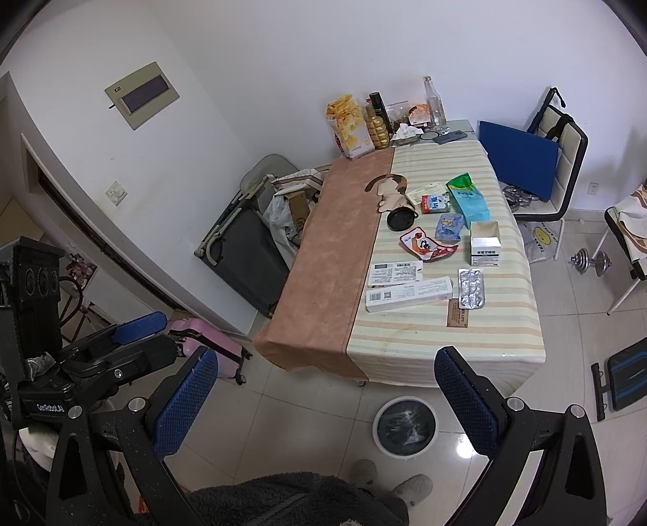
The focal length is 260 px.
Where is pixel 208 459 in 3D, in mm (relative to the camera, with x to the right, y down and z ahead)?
(-736, 1231, 1154)

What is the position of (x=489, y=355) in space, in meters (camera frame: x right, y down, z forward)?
(0.349, 0.191, 0.434)

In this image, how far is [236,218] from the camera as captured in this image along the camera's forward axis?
1.371m

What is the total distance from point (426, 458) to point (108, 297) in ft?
8.802

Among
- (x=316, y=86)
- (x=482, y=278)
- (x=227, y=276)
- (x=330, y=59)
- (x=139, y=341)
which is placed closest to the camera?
(x=139, y=341)

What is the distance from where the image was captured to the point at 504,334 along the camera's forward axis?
44.4 centimetres

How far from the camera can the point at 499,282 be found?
0.520m

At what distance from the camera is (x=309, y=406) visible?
4.006ft

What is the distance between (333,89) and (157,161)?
99.1cm

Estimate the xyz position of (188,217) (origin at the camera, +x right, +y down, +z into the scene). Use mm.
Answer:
(-732, -251, 1247)

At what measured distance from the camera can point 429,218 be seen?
0.744 meters

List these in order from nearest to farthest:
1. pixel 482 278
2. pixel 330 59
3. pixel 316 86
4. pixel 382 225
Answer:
pixel 482 278 → pixel 382 225 → pixel 330 59 → pixel 316 86

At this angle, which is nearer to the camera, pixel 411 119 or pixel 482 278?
pixel 482 278

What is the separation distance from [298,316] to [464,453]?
96.7 centimetres

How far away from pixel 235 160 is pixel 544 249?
2036mm

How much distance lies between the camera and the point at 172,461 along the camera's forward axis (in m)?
1.187

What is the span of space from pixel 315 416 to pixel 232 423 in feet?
1.851

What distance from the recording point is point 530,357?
0.384 meters

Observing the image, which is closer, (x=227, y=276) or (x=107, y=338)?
(x=107, y=338)

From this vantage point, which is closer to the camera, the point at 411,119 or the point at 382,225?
the point at 382,225

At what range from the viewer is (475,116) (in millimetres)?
1013

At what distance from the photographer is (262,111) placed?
1.351m

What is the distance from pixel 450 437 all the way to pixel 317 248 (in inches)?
39.71
